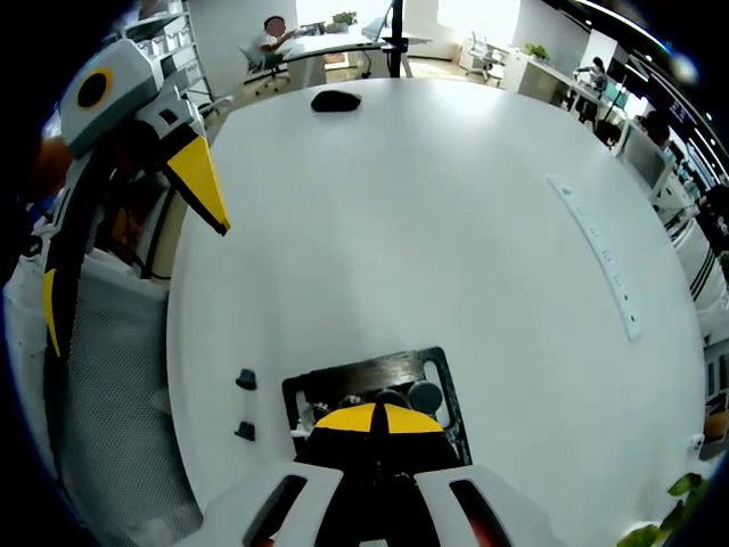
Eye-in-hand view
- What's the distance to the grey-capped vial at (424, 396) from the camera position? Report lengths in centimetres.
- It's about 12.6 centimeters away.
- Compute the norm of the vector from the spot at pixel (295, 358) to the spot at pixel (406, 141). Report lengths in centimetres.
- Best guess: 33.0 centimeters.
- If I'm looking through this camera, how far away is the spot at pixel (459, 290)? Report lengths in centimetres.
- That's 22.1 centimeters.
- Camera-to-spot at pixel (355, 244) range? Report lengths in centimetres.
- The spot at pixel (355, 244) sits about 23.9 centimeters away.
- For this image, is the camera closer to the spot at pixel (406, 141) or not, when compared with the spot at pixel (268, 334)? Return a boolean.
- false
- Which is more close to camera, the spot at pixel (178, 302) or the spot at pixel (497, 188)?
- The spot at pixel (178, 302) is nearer the lens.
